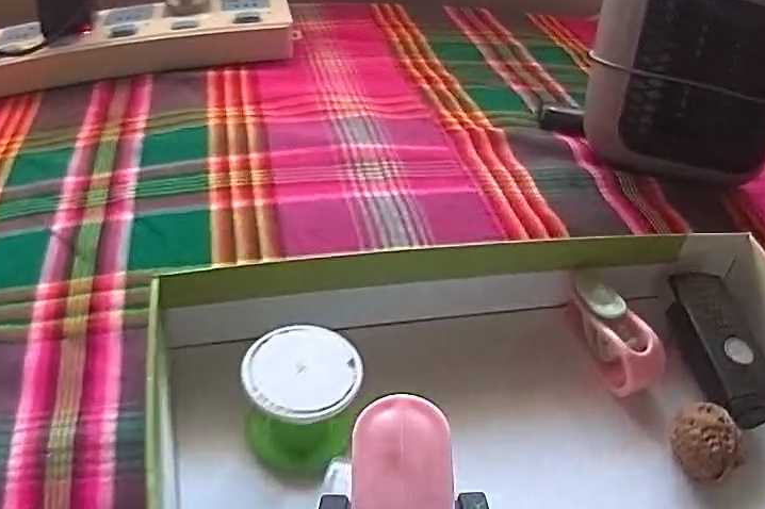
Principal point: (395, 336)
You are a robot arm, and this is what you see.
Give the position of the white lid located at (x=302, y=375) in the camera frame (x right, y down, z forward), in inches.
(-1.1, 0.3, 7.2)
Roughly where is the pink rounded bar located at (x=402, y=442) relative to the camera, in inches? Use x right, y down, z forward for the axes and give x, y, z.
(0.0, 0.6, 4.4)
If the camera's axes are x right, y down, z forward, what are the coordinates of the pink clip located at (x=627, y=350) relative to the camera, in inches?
(3.1, 0.0, 8.5)
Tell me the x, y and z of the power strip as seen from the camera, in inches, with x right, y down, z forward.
(-3.7, -7.9, 14.7)
